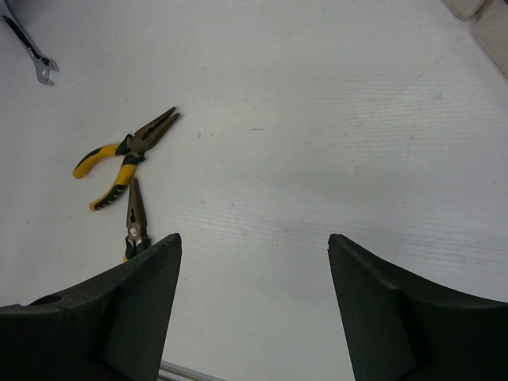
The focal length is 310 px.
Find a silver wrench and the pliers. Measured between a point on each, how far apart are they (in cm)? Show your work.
Silver wrench: at (44, 63), depth ~ 37.8 cm
Pliers: at (138, 242), depth ~ 34.8 cm
Offset across the image ~ 24.9 cm
Depth offset = 37.8 - 34.8 = 3.0 cm
Distance = sqrt(offset across the image**2 + depth offset**2) = sqrt(24.9**2 + 3.0**2) = 25.1 cm
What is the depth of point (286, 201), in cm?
29.0
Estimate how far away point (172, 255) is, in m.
0.135
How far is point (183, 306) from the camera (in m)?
0.350
